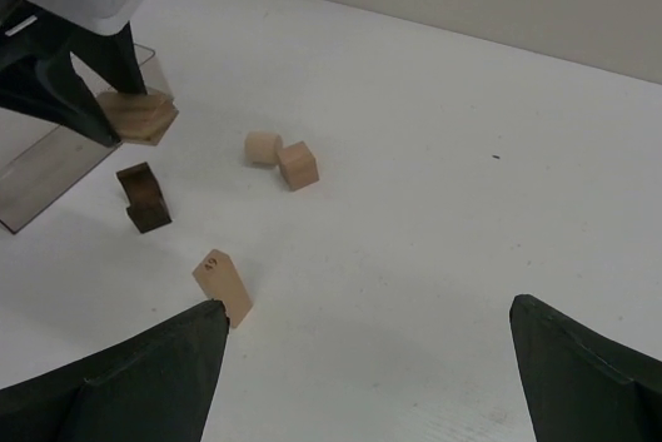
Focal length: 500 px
A person faces the camera. To push the small tan cylinder at (262, 148) toward the arch, which way should they slide it, their left or right?
=> Right.
To get the arch sliding away from the small tan cylinder at (262, 148), which side of it do I hit, left or right, camera view?
=> Right.
